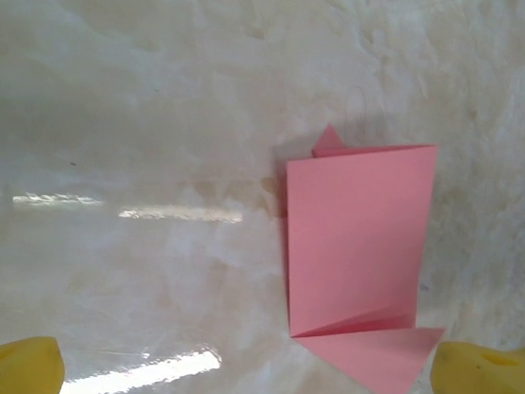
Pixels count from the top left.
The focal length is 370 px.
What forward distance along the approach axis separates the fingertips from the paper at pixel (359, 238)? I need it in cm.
10.9 cm.
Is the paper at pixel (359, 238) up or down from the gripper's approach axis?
Down.
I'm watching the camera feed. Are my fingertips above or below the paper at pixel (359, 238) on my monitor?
Below.
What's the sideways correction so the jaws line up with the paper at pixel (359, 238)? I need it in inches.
2.4 in to the right.
